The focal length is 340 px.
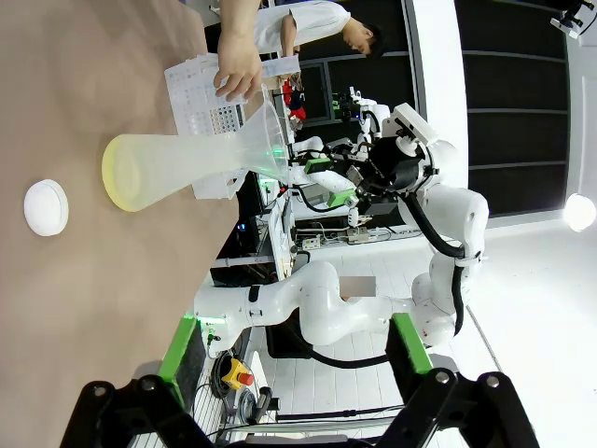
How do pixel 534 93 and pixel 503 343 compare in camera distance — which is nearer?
pixel 503 343

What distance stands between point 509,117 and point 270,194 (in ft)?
12.937

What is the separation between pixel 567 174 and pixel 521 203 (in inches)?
43.44

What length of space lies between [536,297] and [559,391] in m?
1.328

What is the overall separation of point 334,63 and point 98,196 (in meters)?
4.196

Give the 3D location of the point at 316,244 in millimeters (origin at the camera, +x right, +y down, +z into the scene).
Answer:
(285, 217, 5083)

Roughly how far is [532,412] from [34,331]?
3.162 meters

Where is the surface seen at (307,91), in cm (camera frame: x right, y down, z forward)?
(12.4, -178.5, 410.5)

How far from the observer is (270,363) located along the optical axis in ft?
10.048

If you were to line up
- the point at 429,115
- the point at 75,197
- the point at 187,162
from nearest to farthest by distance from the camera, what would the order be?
the point at 75,197, the point at 187,162, the point at 429,115

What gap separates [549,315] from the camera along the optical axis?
2.865m

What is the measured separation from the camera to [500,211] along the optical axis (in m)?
4.615

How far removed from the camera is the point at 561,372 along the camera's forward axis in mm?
2230

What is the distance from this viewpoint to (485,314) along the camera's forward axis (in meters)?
3.150

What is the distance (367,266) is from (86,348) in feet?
13.987

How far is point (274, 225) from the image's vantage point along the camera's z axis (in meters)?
2.034

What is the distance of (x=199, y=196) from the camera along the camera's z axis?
0.658 meters

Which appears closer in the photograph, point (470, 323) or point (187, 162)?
point (187, 162)

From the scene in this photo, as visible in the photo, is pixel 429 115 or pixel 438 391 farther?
pixel 429 115

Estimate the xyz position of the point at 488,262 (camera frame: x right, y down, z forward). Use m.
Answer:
(2.489, 0.432, 3.918)

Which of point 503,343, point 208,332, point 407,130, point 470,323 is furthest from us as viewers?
point 470,323

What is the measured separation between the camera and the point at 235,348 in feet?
3.448

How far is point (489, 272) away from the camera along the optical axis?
374.0 cm
